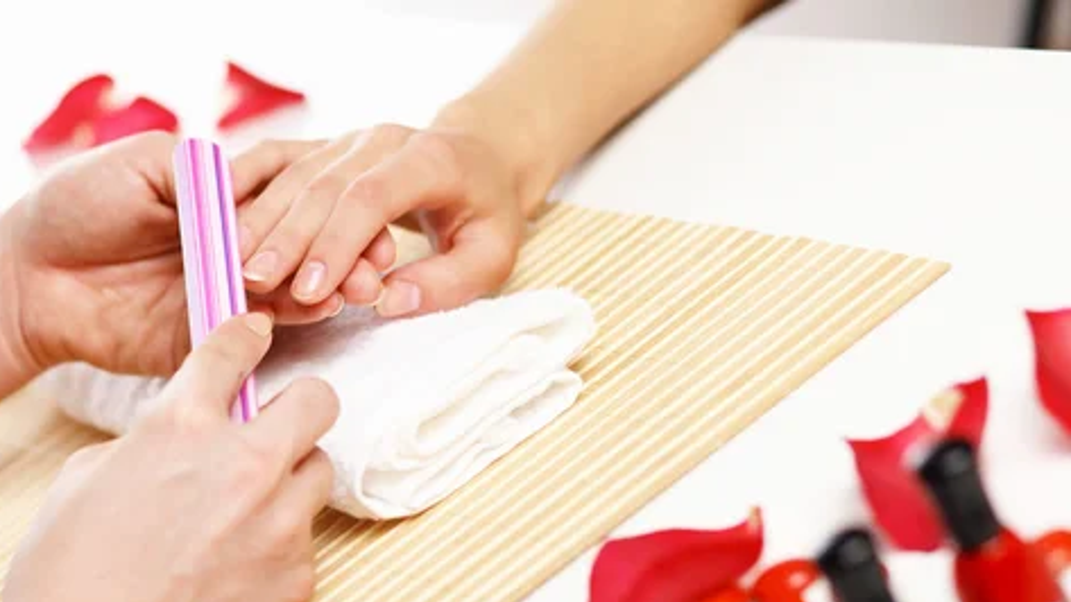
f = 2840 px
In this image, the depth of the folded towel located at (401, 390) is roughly 99.5cm.
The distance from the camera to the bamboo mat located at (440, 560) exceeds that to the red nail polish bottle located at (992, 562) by 13.5cm.
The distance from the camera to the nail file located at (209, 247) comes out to 102.8cm.
